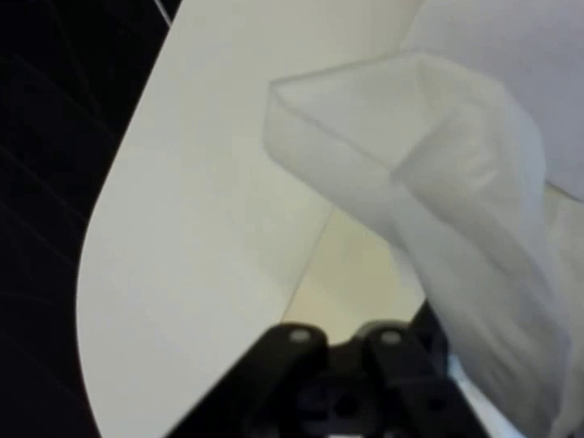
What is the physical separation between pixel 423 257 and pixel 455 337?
20 mm

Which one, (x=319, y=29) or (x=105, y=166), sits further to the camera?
(x=105, y=166)

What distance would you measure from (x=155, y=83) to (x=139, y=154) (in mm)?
31

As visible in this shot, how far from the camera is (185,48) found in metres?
0.25

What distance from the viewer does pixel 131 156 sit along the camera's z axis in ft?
0.89

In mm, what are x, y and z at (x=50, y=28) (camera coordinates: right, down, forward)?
(-459, -365, 1220)

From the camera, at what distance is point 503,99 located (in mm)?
140

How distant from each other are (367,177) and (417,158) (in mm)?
13

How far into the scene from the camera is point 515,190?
0.13 meters

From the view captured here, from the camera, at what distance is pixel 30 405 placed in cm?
140.4

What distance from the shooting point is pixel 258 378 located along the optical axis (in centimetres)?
11.1

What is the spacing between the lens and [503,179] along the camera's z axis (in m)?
0.14

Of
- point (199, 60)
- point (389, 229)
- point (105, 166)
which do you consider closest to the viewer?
point (389, 229)

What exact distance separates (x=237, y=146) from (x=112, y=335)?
109 millimetres

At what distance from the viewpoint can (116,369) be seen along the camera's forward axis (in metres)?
0.28

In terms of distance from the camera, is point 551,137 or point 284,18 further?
point 284,18

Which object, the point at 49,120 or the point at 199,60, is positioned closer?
the point at 199,60

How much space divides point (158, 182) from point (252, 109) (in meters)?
0.06

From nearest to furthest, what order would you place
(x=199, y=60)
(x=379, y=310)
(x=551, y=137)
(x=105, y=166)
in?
(x=551, y=137) → (x=379, y=310) → (x=199, y=60) → (x=105, y=166)

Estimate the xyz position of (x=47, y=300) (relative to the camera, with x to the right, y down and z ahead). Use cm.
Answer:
(-51.6, 17.6, 132.7)

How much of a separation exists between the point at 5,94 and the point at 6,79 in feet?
0.10

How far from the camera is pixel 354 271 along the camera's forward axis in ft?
0.70

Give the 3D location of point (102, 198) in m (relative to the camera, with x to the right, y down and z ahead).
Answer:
(-0.085, -0.009, 0.282)
